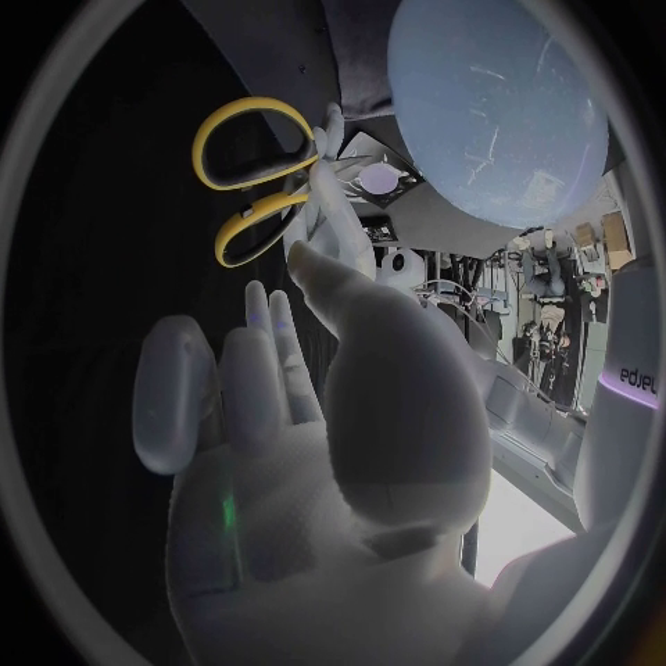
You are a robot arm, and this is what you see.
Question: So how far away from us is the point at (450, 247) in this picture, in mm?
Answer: 574

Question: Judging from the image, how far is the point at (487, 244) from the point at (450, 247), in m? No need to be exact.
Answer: 0.14

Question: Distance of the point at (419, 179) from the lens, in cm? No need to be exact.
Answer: 34

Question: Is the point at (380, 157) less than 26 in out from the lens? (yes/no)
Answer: yes

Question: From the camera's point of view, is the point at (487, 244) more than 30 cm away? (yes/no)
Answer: yes

